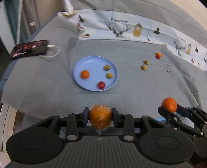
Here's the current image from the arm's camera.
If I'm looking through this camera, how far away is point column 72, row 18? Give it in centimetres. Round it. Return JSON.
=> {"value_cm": 47}
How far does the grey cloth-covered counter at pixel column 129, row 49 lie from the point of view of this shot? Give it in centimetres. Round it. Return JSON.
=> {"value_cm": 57}
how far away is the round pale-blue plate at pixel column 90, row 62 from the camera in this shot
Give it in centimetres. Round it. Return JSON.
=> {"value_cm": 46}
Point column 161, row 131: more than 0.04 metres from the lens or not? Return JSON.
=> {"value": true}
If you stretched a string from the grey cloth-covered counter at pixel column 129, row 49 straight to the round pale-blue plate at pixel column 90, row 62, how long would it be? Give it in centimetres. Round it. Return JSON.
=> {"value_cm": 28}
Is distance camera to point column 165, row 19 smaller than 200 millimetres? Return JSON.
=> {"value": false}
